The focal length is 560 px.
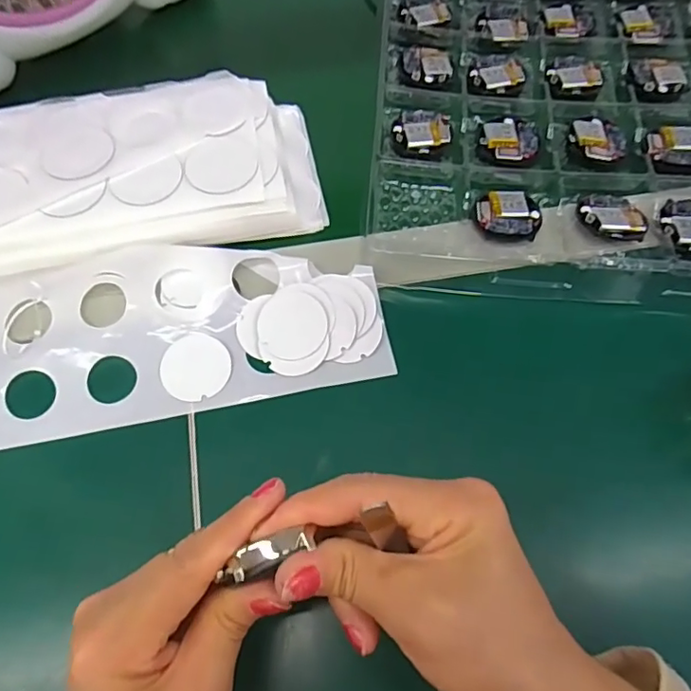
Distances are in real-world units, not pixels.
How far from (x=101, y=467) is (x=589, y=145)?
1.673 feet

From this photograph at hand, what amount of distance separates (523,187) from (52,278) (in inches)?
11.96

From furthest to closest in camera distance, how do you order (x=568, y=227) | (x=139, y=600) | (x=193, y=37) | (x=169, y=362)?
(x=193, y=37), (x=568, y=227), (x=169, y=362), (x=139, y=600)

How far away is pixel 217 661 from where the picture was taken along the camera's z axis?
18.9 centimetres

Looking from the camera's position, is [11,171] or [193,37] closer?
[11,171]

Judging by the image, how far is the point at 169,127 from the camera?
0.36m

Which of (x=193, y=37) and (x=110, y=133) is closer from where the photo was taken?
(x=110, y=133)

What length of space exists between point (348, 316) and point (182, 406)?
109mm

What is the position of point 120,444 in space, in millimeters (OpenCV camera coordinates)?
(-230, 101, 561)

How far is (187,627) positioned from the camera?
19.6 centimetres

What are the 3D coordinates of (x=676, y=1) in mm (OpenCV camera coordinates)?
(261, -272, 465)

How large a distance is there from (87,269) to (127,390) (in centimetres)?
8.0

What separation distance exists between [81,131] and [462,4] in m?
0.31

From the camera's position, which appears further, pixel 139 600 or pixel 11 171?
pixel 11 171

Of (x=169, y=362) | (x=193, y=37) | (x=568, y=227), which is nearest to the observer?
(x=169, y=362)

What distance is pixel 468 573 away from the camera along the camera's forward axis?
0.18 metres

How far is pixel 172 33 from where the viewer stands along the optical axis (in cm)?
49.7

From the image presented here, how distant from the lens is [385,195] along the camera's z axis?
14.72 inches

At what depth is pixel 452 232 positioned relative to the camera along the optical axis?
0.36 m

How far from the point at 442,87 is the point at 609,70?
0.413 ft

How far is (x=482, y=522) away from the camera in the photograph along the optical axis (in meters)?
0.19

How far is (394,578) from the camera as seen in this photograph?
177mm

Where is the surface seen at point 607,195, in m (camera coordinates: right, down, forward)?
(0.169, -0.096, 0.373)
